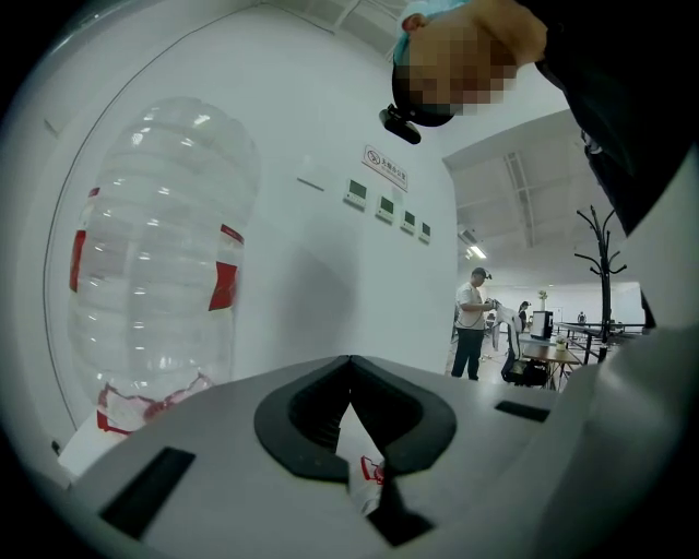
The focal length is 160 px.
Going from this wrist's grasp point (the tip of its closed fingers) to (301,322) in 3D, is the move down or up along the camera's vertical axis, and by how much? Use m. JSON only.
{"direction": "down", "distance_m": 0.058}

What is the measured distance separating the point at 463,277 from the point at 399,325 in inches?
214.78

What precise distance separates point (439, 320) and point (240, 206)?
877 mm

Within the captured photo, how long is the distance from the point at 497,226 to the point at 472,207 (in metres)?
1.202

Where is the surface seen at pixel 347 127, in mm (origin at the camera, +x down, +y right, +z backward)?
(-574, -5, -493)

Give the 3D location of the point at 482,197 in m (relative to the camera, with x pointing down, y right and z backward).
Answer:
(-1.639, 2.674, -2.577)

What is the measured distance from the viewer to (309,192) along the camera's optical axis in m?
0.416

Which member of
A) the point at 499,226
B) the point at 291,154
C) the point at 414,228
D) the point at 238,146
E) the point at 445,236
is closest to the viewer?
the point at 238,146

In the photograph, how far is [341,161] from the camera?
18.67 inches

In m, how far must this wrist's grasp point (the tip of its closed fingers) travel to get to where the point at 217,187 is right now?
0.227

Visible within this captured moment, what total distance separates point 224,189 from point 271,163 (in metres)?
0.293

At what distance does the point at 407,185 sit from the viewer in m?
0.654

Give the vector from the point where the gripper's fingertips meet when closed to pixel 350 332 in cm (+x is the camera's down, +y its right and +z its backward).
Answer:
(10.6, -0.5, -36.0)

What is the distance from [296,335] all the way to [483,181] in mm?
3699

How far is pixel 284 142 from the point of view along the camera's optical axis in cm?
37.5

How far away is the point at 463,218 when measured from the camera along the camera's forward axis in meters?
3.470

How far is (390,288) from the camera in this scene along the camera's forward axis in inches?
22.26

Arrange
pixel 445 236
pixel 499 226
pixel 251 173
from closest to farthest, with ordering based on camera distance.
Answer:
1. pixel 251 173
2. pixel 445 236
3. pixel 499 226

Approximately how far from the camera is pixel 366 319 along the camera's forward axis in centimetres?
50.4

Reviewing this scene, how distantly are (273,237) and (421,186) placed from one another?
72.9cm

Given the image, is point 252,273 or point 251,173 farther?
point 252,273

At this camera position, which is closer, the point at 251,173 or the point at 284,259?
the point at 251,173

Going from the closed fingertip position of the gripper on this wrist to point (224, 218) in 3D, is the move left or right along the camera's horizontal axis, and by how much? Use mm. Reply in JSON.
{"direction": "left", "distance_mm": 153}

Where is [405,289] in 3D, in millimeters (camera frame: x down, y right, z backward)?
(44, 217, -609)

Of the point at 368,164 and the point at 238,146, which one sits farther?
the point at 368,164

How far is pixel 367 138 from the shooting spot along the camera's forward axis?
54.3 centimetres

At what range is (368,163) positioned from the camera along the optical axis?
1.758 ft
